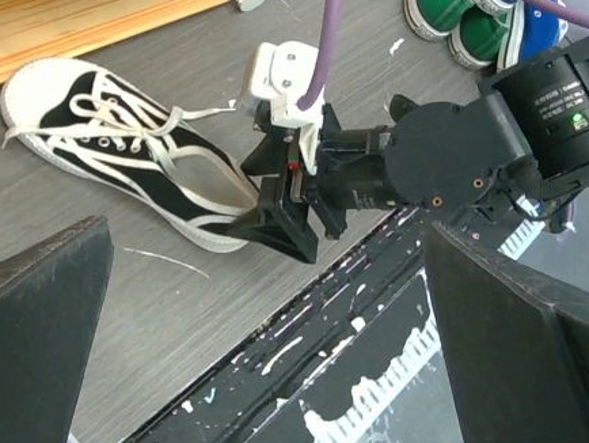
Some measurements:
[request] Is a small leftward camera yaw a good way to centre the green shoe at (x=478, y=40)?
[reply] No.
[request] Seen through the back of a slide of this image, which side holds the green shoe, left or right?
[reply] Left.
